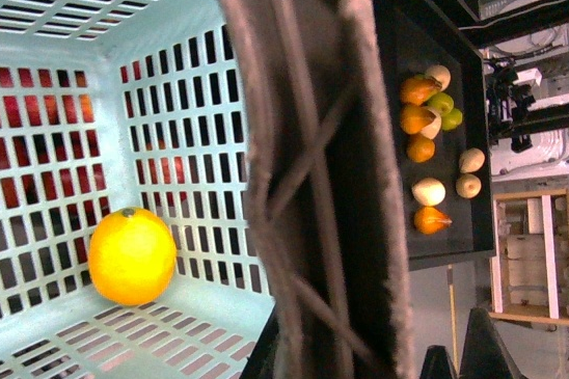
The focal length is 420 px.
Determine whether the round yellow-orange lemon is wider than 0.1 m.
Answer: No.
